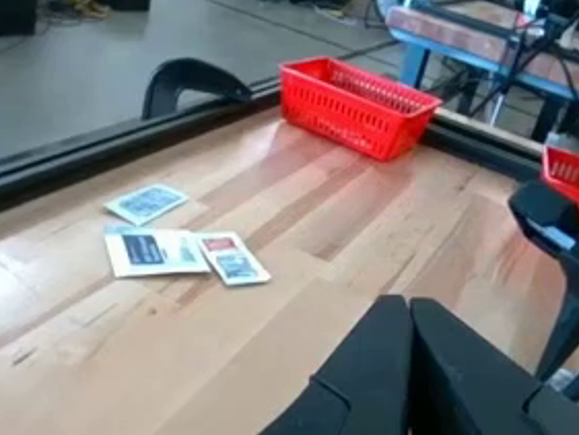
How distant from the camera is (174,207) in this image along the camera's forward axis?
1.592 feet

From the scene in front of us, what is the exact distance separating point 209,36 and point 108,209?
340.0 centimetres

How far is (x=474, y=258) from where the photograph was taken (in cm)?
51.2

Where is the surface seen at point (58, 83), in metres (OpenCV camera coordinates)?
(-0.899, -0.527, 2.721)

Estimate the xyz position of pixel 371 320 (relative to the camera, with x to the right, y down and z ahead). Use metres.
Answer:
(0.012, 0.015, 0.094)

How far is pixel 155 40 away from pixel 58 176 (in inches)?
124.65

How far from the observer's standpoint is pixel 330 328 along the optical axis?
392 millimetres

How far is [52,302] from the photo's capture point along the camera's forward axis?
36.2 cm

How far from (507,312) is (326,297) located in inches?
5.21

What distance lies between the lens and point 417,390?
8.5 cm

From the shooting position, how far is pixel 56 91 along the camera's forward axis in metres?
2.648

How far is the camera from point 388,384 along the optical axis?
73 millimetres

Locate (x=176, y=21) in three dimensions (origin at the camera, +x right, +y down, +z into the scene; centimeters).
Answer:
(-62.5, -109.8, 382.1)

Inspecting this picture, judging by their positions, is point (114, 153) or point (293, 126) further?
point (293, 126)

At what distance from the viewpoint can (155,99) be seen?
2.188 ft

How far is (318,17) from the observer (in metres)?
4.058

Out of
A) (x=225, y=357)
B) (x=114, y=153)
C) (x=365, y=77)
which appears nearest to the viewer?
(x=225, y=357)

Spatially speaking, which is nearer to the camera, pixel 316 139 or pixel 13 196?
pixel 13 196

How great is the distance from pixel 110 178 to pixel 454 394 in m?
0.459

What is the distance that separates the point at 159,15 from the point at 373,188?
3.555 meters

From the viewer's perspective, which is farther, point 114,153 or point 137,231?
point 114,153

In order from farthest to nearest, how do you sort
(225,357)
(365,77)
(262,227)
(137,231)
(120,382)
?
(365,77), (262,227), (137,231), (225,357), (120,382)

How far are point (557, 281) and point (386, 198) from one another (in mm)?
159
